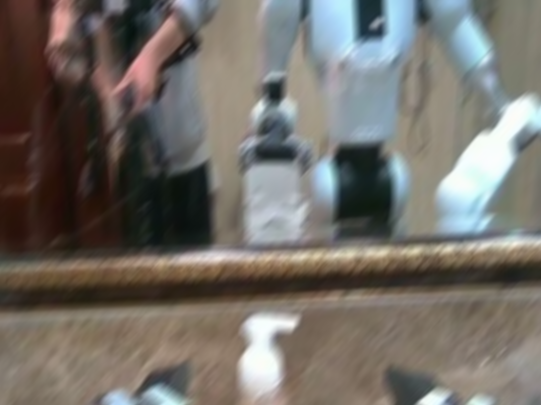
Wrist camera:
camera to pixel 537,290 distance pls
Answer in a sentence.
In this image, the depth of pixel 537,290 is roughly 17.1 inches.
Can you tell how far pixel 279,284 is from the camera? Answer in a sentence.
The depth of pixel 279,284 is 16.9 inches.
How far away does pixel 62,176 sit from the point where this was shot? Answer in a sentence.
The picture puts pixel 62,176 at a depth of 64.0 inches.
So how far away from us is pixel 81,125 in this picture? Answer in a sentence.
From the viewpoint of this photo, pixel 81,125 is 63.2 inches away.
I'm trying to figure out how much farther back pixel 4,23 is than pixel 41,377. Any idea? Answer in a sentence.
Pixel 4,23 is farther from the camera than pixel 41,377 by 43.4 inches.
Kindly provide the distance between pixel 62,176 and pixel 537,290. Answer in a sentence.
The vector from pixel 62,176 to pixel 537,290 has a length of 63.9 inches.
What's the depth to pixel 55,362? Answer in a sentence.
Judging by eye, pixel 55,362 is 17.4 inches from the camera.
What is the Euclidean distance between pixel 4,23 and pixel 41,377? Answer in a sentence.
A straight line from pixel 4,23 to pixel 41,377 would be 57.7 inches long.
